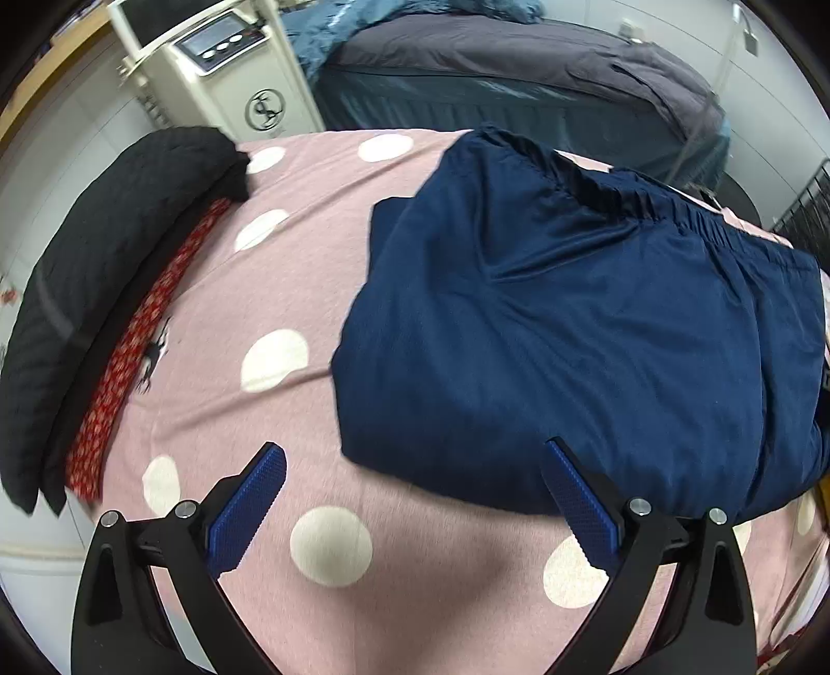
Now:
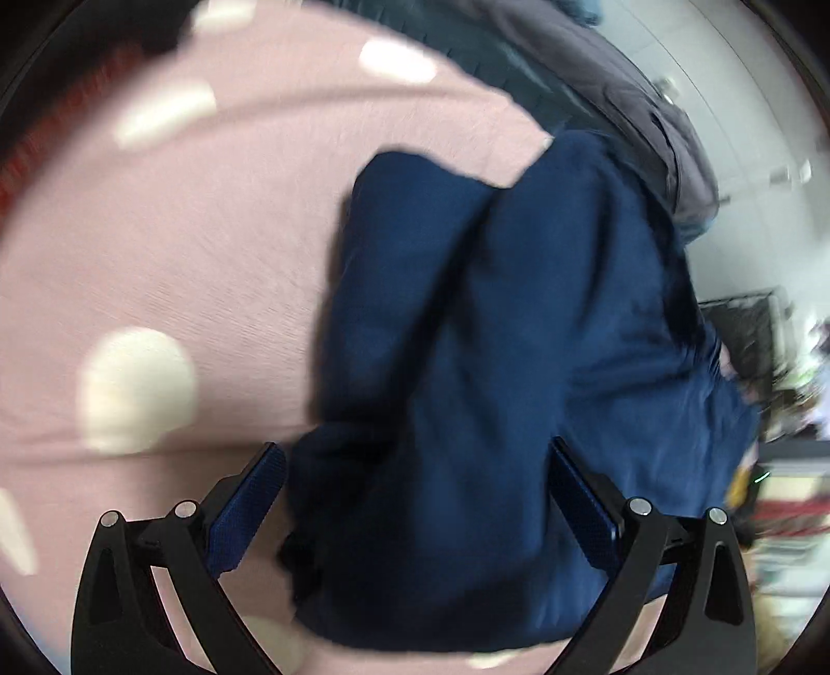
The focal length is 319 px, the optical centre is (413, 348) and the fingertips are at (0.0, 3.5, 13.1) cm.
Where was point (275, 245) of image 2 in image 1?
[341, 274]
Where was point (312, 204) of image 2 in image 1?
[356, 249]
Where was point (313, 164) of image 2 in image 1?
[352, 227]
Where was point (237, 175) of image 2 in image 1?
[310, 247]
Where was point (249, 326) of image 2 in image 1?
[334, 314]
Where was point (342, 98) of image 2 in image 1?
[358, 185]
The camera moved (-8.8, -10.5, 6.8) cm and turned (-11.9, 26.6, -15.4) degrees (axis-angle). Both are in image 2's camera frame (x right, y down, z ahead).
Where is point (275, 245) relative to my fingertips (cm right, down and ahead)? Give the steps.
Match in image 1: (341, 274)
Lens distortion: large, but it has little effect on this depth
Without the rotation = (341, 274) rotated by (11.9, -26.6, 15.4) degrees = (181, 122)
Shift in y = 122 − 245 = -123 px
Pixels from centre = 122 − 348 = -226 px
Depth = (focal length × move down − pixels from centre × move ahead) ÷ shift = (319 × (-10.5) − (-226) × 6.8) ÷ (-123) = (-3349.5 − (-1536.8)) ÷ (-123) = -1812.7 ÷ (-123) = 14.7 cm
Right of the camera ≈ -7.1 cm
Down from the camera ≈ -5.3 cm
Offset = (right, down, depth) − fingertips = (-7.1, -5.3, 14.7) − (0.0, 3.5, 13.1) = (-7.1, -8.8, 1.6) cm
Between the fingers? no
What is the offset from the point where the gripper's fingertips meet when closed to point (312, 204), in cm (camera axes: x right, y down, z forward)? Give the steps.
Match in image 1: (356, 249)
Lens distortion: large, but it has little effect on this depth
Without the rotation = (356, 249) rotated by (11.9, -26.6, 15.4) degrees = (212, 98)
Shift in y = 98 − 204 = -106 px
Pixels from centre = 98 − 348 = -250 px
Depth = (focal length × move down − pixels from centre × move ahead) ÷ shift = (319 × (-10.5) − (-250) × 6.8) ÷ (-106) = (-3349.5 − (-1700)) ÷ (-106) = -1649.5 ÷ (-106) = 15.6 cm
Right of the camera ≈ -5.6 cm
Down from the camera ≈ -7.9 cm
Offset = (right, down, depth) − fingertips = (-5.6, -7.9, 15.6) − (0.0, 3.5, 13.1) = (-5.6, -11.4, 2.5) cm
Between the fingers? no
